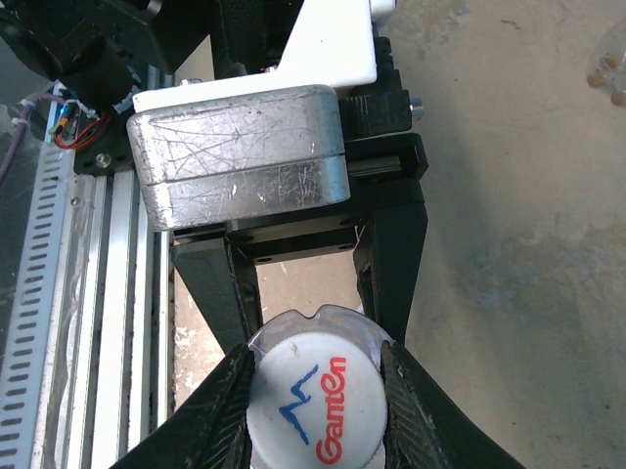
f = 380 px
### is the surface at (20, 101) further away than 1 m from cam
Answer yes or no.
No

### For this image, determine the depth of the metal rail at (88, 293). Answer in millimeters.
345 mm

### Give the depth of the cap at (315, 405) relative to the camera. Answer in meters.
0.084 m

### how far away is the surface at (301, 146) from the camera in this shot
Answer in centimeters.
7.1 cm

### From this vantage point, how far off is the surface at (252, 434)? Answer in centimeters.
8.3 cm

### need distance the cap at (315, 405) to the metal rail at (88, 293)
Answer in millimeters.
333 mm

